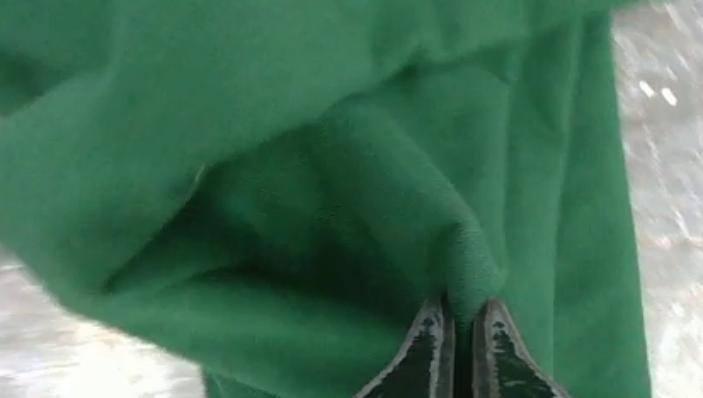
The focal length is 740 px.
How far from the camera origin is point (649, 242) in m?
0.200

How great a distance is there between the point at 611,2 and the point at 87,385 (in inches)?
6.37

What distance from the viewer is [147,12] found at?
0.163 meters

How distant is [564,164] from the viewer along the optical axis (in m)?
0.188

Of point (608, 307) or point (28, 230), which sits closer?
point (28, 230)

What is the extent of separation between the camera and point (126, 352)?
7.45 inches

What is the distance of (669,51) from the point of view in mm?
199

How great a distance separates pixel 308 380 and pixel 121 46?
0.263 ft

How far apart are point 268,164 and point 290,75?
0.021m

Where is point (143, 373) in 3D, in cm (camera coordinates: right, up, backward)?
(-5.0, -4.3, -19.0)

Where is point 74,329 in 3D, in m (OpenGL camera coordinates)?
(-0.065, -0.031, -0.188)

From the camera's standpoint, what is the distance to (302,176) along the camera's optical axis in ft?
0.567

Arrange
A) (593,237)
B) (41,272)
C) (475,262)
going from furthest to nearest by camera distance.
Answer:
(593,237) → (41,272) → (475,262)

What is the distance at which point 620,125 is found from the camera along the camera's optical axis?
0.639ft

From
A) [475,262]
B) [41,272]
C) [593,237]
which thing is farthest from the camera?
[593,237]

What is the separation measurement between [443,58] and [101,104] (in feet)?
0.251

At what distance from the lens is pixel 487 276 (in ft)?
0.481

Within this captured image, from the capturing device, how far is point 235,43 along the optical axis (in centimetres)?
16.3

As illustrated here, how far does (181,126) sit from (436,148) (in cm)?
5.8

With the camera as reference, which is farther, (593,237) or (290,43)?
(593,237)

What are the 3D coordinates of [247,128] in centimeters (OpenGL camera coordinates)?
(-2.1, 1.5, -16.5)

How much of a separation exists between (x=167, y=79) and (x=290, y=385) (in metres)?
0.070
